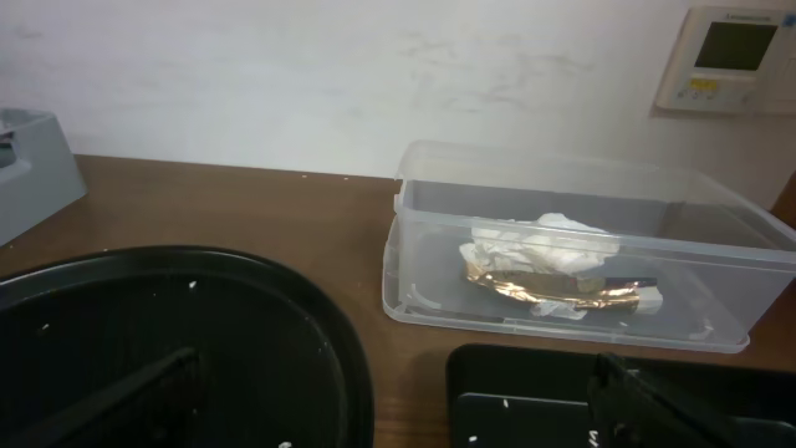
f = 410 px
[request] The tub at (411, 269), left or right of the fingertips, and how much in cm? Digits only. Positive means right.
[reply] 1.2
[request] Find: distance between gripper tips and the napkin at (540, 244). (Unit: cm) Digits only.
[reply] 24.3
[request] sideways move needed to align with the golden-brown wrapper in cm? Digits only. Positive means right.
[reply] 13.2
